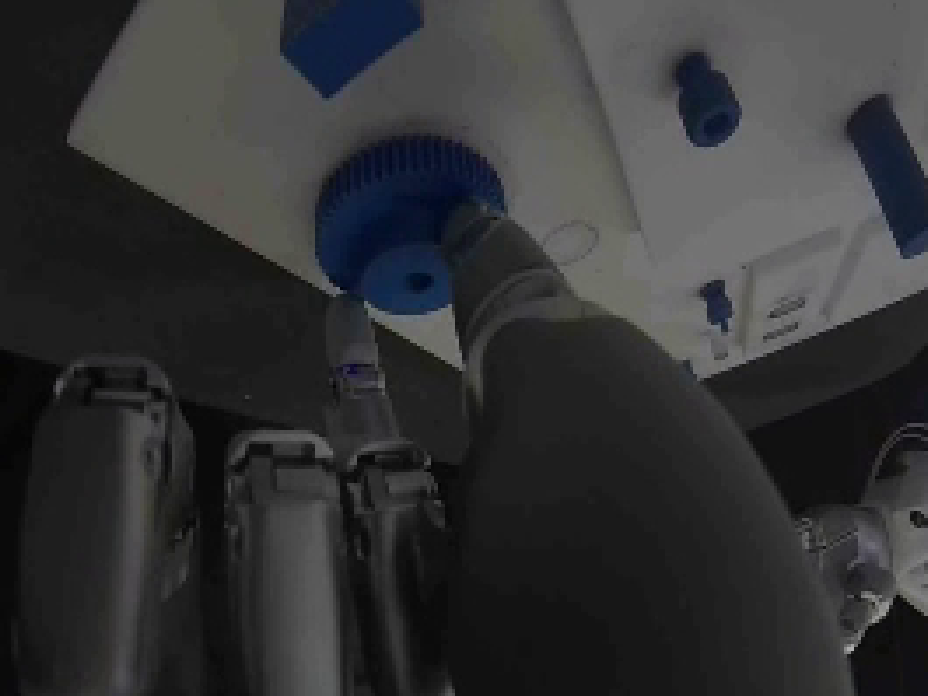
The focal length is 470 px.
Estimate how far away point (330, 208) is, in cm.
12.0
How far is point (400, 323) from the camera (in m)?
0.203
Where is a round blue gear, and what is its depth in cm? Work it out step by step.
Pixel: (379, 218)
Edges: (357, 293), (444, 142)
Size in pixels = sqrt((444 - 357)^2 + (293 - 142)^2) = 174 px
Real size: about 4.7 cm
Distance = focal length * real size / size in pixels = 470 * 4.7 / 174 = 12.7 cm
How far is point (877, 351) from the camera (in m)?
0.414
